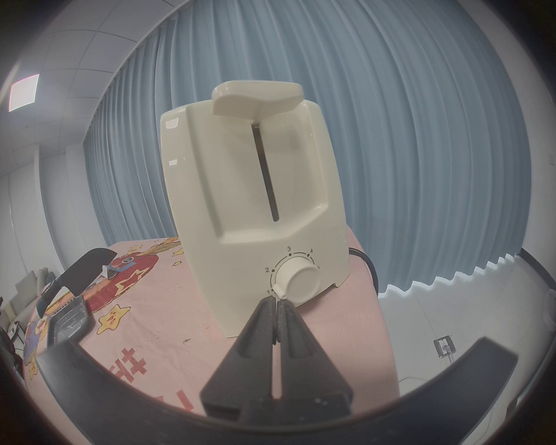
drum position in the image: no drum in view
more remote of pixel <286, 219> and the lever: pixel <286, 219>
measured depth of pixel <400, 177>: 61 cm
